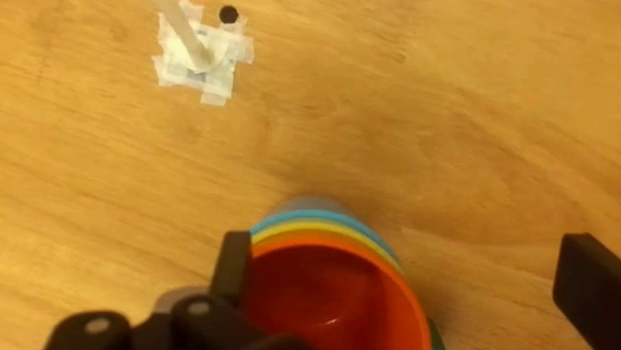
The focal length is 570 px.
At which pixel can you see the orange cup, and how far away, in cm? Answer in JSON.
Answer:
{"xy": [331, 305], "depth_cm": 26.7}

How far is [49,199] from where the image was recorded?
0.301 metres

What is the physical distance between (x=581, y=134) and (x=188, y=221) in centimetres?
20.8

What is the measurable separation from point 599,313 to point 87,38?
25.4cm

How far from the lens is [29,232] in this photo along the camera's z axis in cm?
30.5

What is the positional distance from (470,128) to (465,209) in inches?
1.71

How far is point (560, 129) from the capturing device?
29.3 centimetres

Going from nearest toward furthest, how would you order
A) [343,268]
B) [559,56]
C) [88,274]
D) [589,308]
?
[589,308]
[343,268]
[559,56]
[88,274]

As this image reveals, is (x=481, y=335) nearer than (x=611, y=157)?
No

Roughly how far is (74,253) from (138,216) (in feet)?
0.138

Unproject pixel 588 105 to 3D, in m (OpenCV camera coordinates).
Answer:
(0.139, -0.035, 0.290)

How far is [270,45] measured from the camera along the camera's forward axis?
0.934ft

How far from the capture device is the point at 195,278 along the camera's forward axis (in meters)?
0.311

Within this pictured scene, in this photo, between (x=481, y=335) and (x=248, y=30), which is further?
(x=481, y=335)

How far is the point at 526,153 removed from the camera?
11.65 inches

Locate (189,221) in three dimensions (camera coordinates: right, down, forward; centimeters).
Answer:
(-6.5, 2.5, 30.4)

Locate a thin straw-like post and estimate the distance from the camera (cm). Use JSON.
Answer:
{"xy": [177, 23], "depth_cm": 22.5}

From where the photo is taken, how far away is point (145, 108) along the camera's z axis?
0.291 m

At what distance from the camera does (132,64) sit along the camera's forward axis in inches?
11.29
